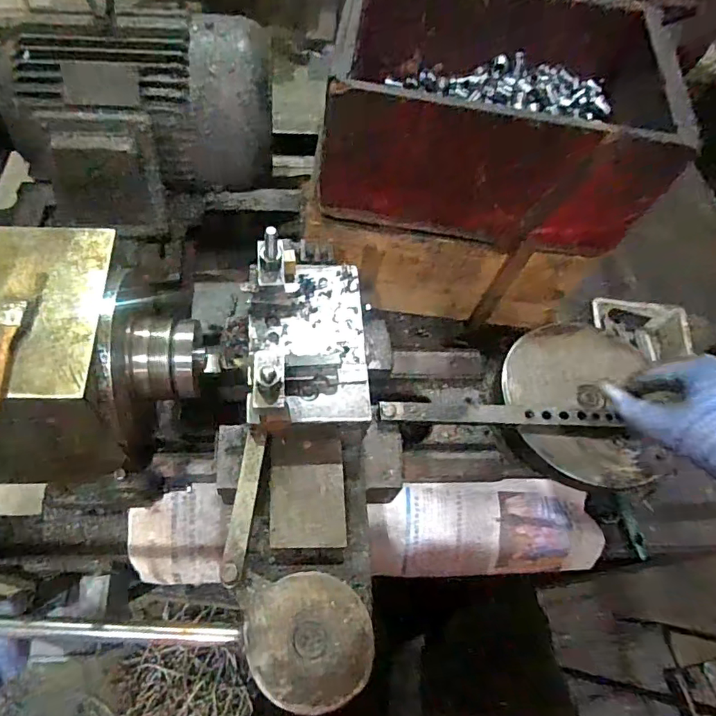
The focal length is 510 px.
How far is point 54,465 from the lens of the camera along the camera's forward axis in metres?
0.531

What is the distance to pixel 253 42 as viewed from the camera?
0.602 m

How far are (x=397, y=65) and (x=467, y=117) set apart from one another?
0.211m

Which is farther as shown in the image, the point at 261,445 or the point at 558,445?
the point at 558,445

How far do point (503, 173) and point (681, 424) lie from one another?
1.004 feet

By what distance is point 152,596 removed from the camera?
1.126 m

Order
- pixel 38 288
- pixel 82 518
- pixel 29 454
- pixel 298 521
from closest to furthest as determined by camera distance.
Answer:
pixel 38 288 < pixel 298 521 < pixel 29 454 < pixel 82 518

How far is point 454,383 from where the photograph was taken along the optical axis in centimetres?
60.2

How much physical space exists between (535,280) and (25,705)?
4.281 ft

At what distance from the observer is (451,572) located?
59.0 centimetres

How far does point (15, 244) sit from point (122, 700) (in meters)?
1.085

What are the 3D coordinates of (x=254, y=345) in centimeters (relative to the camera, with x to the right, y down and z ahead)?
(-10.2, -1.1, 48.6)

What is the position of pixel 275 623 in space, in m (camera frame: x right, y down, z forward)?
(-0.067, 0.213, 0.392)

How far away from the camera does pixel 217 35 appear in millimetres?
569

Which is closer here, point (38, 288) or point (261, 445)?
point (38, 288)

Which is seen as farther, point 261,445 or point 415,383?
point 415,383

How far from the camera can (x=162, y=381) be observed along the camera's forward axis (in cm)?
41.0

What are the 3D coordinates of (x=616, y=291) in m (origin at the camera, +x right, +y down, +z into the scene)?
(0.412, -0.104, 0.890)

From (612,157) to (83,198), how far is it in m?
0.544

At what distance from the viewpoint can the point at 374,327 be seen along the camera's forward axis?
58.3cm

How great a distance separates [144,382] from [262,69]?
39.4cm

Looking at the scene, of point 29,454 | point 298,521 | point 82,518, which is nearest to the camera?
point 298,521

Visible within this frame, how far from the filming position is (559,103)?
645 millimetres
